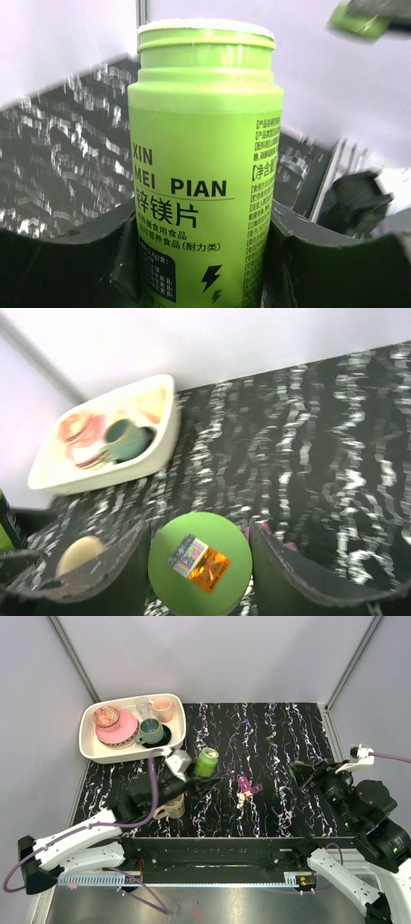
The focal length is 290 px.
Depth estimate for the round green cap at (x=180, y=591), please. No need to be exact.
125 millimetres.

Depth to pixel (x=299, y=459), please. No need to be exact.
587 millimetres.

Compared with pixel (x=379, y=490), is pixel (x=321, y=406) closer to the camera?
No.

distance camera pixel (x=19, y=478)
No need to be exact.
852 millimetres.

